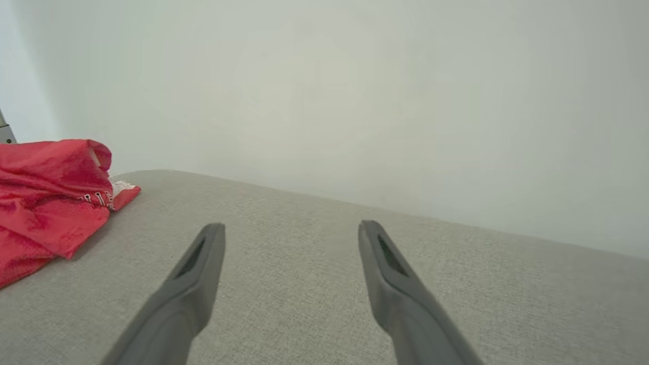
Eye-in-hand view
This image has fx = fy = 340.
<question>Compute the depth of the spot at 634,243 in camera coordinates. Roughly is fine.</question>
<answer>45 cm</answer>
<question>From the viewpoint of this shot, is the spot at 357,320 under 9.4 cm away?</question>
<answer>No</answer>
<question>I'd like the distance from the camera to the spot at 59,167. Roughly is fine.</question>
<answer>34 cm</answer>
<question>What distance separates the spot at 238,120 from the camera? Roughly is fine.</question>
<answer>68 cm</answer>
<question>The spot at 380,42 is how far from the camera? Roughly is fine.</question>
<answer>52 cm</answer>
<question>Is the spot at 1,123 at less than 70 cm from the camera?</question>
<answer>No</answer>
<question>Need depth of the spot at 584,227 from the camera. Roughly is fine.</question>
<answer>47 cm</answer>
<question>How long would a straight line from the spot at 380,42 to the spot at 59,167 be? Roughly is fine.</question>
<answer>45 cm</answer>
